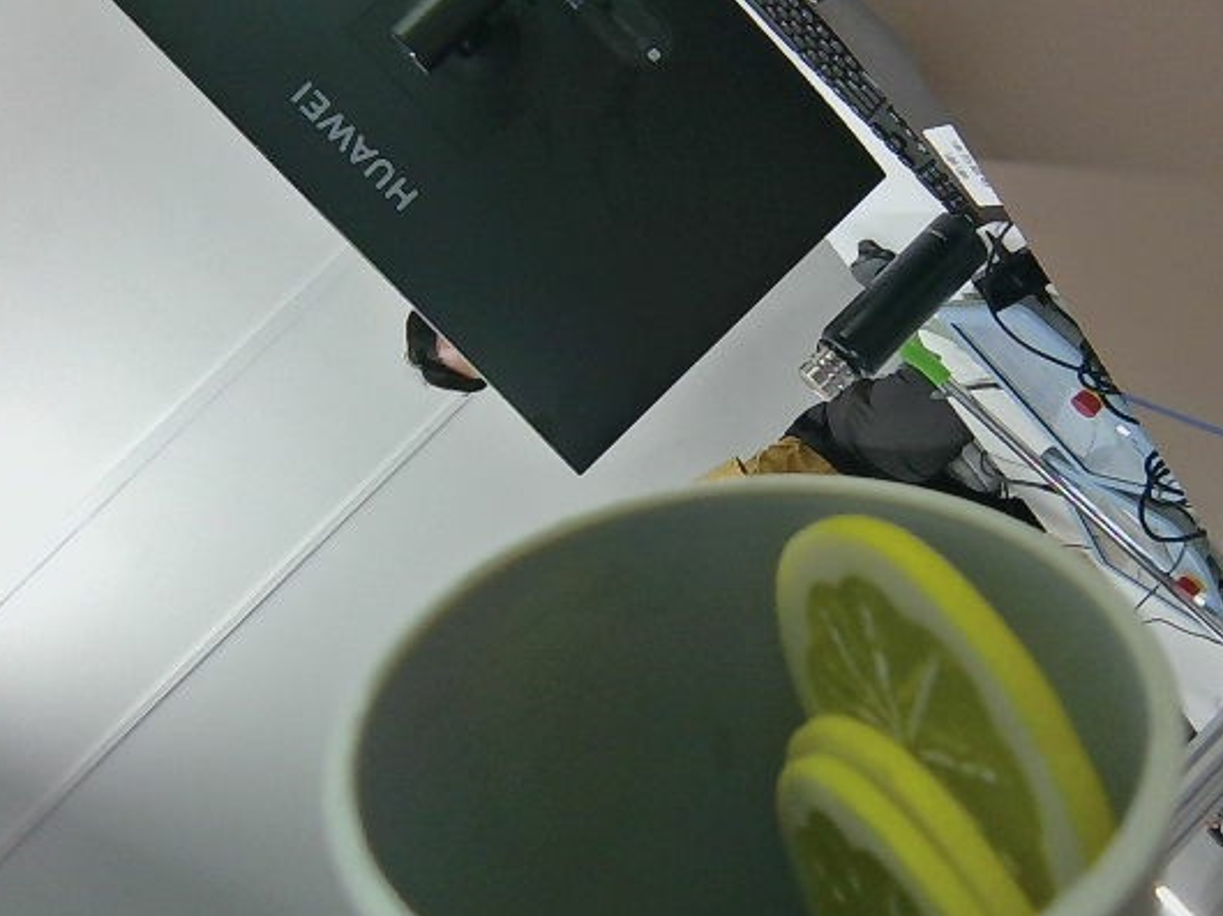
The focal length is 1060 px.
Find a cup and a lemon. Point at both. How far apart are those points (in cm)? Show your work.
Cup: pixel (557, 762), depth ≈ 14.6 cm
Lemon: pixel (834, 734), depth ≈ 14.2 cm
Gap in the image plane ≈ 3.8 cm
Depth gap = 14.6 − 14.2 = 0.4 cm
Straight-line distance = √(gap in the image plane² + depth gap²) = √(3.8² + 0.4²) = 3.8 cm
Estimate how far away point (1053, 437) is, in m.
1.301
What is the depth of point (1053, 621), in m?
0.127
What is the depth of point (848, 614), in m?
0.137
